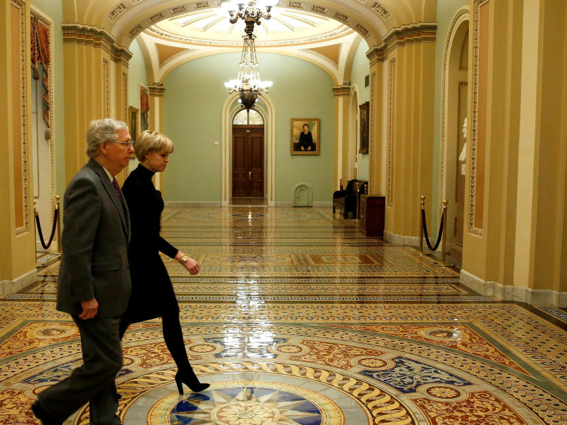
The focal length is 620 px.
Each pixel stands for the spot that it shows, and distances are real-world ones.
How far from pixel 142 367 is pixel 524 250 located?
4350mm

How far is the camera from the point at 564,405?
12.7 feet

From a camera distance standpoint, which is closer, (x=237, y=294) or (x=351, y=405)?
(x=351, y=405)

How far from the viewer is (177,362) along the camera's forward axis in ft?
12.4

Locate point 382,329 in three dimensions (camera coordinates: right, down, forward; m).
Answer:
(0.90, 1.06, 5.62)

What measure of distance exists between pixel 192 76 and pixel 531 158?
1558 centimetres

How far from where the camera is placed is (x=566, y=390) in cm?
414

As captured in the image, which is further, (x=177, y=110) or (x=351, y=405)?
(x=177, y=110)

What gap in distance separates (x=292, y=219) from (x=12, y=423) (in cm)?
1288

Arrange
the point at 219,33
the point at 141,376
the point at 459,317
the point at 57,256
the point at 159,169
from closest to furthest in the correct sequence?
the point at 159,169, the point at 141,376, the point at 459,317, the point at 57,256, the point at 219,33

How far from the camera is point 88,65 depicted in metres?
11.0

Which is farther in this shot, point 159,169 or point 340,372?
point 340,372

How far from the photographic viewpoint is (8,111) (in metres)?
6.72

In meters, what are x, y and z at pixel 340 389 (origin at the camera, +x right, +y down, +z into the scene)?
(0.38, 1.17, 4.05)

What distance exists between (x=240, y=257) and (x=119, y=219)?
22.2ft

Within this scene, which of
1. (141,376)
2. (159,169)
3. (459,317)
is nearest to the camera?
(159,169)

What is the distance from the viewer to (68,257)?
2.78 meters

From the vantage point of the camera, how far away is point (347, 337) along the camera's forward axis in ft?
17.5

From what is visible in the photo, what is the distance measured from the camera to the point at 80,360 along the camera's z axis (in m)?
4.57

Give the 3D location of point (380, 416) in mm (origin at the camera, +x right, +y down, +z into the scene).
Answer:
(566, 1199, 3623)

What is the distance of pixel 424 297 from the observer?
6983 mm

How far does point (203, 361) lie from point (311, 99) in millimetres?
17019

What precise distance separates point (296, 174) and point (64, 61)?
1112cm
